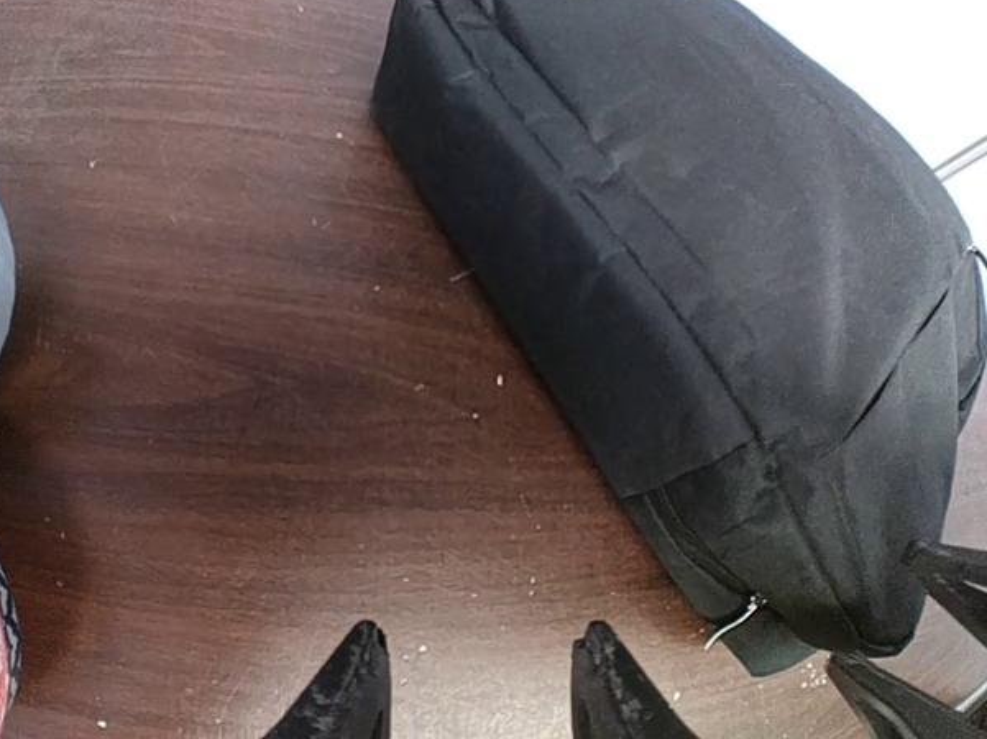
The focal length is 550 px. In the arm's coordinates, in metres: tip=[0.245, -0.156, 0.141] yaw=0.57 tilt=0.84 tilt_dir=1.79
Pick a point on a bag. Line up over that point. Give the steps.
Bag: pixel (726, 263)
Spot straight below the gripper: (365, 595)
Error right in the picture ~ 0.104 m
Error up in the picture ~ 0.115 m
Picture right, in the arm's axes = (cos(yaw), sin(yaw)) = (cos(0.57), sin(0.57)) = (0.842, 0.540)
Picture up, in the arm's axes = (-sin(yaw), cos(yaw)) = (-0.540, 0.842)
Move = error right * picture right + error up * picture up = 0.104 * (0.842, 0.540) + 0.115 * (-0.540, 0.842) = (0.025, 0.153) m
New position = tip + move = (0.245, -0.156) + (0.025, 0.153) = (0.270, -0.003) m
Length of the move = sqrt(0.025**2 + 0.153**2) = 0.155 m
Lined up to begin with (within 0.02 m)? 0.155 >= 0.02, so no
